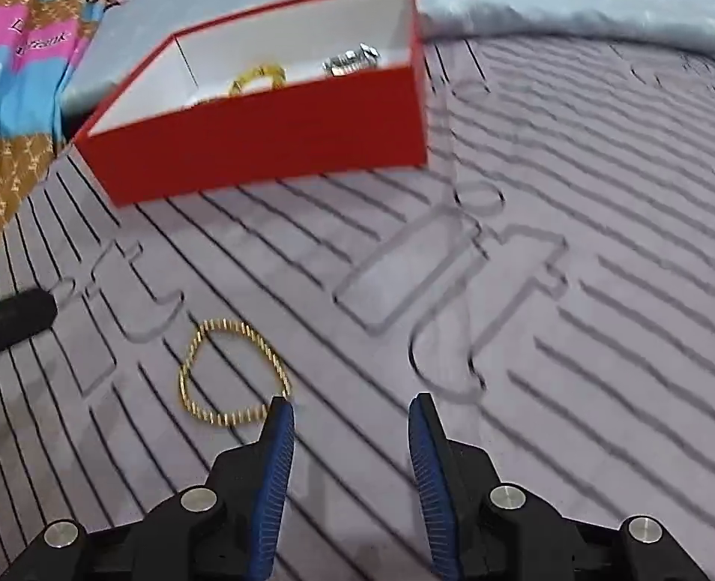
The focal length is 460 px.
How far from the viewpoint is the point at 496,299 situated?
0.650ft

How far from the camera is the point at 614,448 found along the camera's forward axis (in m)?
0.147

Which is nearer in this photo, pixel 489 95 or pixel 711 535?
pixel 711 535

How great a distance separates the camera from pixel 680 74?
285mm

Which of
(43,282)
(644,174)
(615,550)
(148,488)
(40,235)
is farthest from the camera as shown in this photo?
(40,235)

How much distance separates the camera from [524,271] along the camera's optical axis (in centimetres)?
20.3

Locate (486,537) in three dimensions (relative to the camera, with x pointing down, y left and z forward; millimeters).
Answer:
(43, -22, 70)

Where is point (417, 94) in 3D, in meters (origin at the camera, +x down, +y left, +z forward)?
(-0.103, -0.032, 0.228)

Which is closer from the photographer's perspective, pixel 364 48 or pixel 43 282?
pixel 43 282

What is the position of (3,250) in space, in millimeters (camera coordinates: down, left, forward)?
(-37, 310, 320)

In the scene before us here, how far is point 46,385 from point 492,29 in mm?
429

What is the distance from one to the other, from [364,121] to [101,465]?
0.730ft

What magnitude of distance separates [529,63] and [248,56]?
0.250 metres

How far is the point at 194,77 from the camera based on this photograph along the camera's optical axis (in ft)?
1.333

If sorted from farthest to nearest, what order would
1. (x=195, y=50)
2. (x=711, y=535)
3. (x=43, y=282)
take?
(x=195, y=50) → (x=43, y=282) → (x=711, y=535)

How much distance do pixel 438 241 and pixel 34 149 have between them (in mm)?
477

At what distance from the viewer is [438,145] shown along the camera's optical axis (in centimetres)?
27.2

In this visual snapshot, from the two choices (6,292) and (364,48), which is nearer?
(6,292)

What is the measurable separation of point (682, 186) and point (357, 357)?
20.6cm

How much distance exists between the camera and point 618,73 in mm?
292

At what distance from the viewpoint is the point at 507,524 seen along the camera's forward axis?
0.228ft

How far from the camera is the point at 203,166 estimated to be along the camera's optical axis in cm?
27.5

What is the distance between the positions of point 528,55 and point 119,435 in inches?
15.24
